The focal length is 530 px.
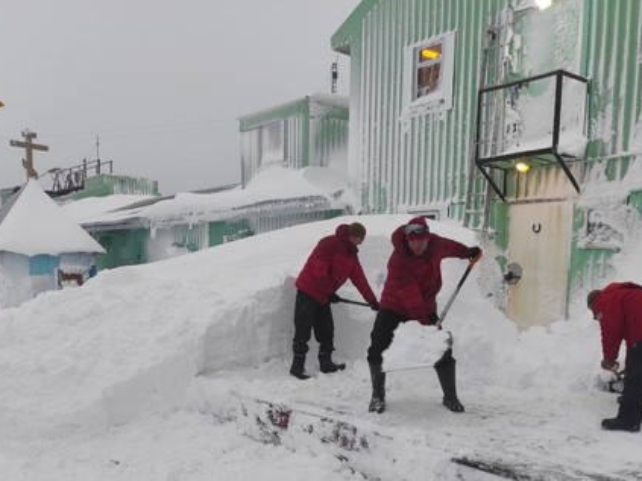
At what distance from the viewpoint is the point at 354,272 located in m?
5.27

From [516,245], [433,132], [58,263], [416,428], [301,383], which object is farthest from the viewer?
[58,263]

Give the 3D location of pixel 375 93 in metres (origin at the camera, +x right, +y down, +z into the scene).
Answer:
(1.09, -2.91, 10.44)

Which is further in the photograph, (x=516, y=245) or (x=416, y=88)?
(x=416, y=88)

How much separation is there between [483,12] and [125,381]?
7172mm

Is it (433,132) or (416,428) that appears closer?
(416,428)

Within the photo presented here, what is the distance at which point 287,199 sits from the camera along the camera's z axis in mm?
12067

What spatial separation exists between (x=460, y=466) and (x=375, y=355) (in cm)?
123

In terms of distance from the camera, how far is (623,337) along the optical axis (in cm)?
364

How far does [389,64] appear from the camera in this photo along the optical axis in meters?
10.1

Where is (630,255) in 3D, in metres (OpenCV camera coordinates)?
(3.45, 0.17, 5.67)

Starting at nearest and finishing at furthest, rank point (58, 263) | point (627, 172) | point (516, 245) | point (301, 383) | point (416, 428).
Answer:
point (416, 428), point (301, 383), point (627, 172), point (516, 245), point (58, 263)

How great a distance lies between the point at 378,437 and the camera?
342 cm

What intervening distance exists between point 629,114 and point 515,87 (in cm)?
175

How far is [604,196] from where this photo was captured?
6.02 m

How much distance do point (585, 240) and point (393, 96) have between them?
4.99 meters

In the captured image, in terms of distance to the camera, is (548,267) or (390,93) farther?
(390,93)

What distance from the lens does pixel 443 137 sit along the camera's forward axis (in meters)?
8.80

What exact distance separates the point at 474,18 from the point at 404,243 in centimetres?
576

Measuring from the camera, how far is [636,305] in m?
3.51

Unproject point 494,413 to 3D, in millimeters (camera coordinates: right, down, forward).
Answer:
(1299, 1298, 3892)

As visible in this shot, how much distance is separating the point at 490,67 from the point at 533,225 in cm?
261

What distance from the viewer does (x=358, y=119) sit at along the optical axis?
11006mm
